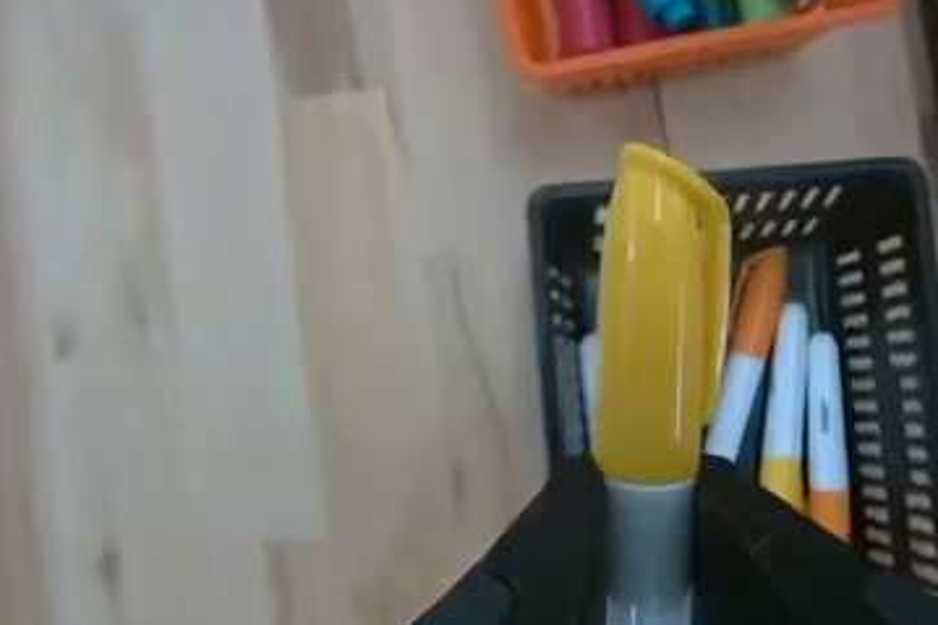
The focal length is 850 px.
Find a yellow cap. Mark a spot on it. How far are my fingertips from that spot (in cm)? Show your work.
Where the fingertips would meet: pixel (647, 483), depth ≈ 10.9 cm
Yellow cap: pixel (662, 304), depth ≈ 9.8 cm
Ahead = object depth - fingertip depth = 9.8 - 10.9 = -1.1 cm
Right of the fingertips ≈ 0.1 cm
Down from the fingertips ≈ -2.2 cm
Straight-line distance = sqrt(ahead^2 + right^2 + down^2) = sqrt((-1.1)^2 + 0.1^2 + (-2.2)^2) = 2.5 cm
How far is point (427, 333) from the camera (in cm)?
28.7
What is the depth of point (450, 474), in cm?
28.4
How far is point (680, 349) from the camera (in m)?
0.10
